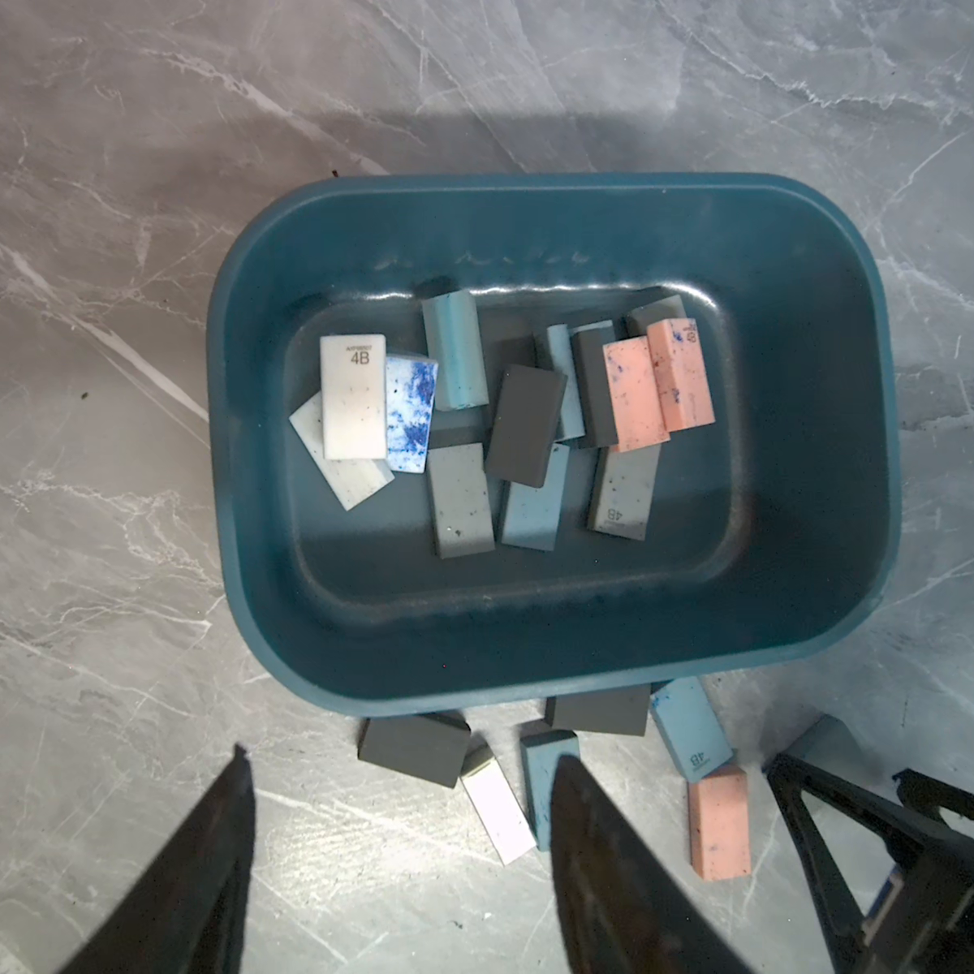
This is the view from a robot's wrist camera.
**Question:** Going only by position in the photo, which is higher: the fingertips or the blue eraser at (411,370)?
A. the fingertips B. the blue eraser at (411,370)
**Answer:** B

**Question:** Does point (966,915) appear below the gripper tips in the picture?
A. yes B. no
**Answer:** A

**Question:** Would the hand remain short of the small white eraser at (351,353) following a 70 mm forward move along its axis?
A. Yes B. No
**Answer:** A

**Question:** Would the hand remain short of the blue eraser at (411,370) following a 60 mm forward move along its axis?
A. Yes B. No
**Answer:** A

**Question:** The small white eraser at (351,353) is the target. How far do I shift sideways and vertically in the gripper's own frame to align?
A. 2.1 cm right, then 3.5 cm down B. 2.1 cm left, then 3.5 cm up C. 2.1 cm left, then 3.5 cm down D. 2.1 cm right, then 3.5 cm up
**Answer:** B

